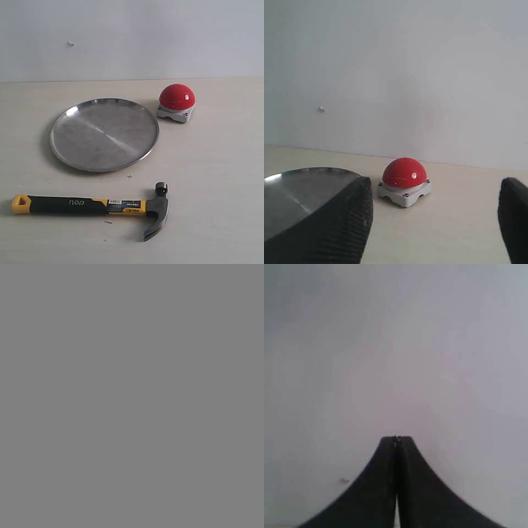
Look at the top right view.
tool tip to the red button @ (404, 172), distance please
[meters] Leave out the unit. 0.416
